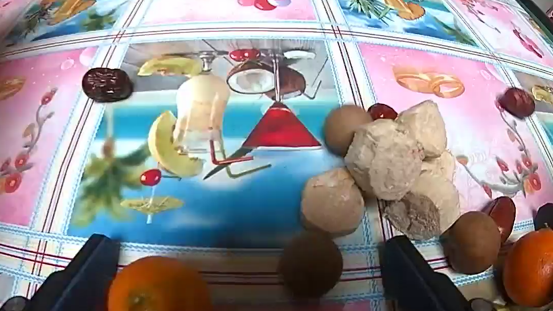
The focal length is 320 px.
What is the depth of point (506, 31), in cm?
22.6
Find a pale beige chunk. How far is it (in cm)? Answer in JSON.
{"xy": [332, 207], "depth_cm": 10.8}
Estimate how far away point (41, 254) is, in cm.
10.7
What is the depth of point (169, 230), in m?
0.116
